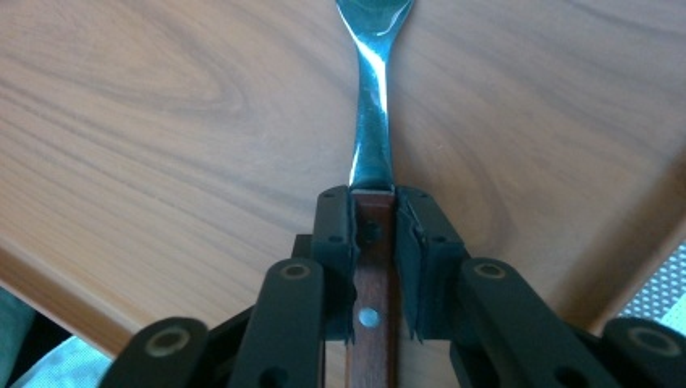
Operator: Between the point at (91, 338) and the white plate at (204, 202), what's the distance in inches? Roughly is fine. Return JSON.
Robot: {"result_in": null}
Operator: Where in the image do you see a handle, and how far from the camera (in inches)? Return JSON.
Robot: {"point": [372, 267], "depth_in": 4}
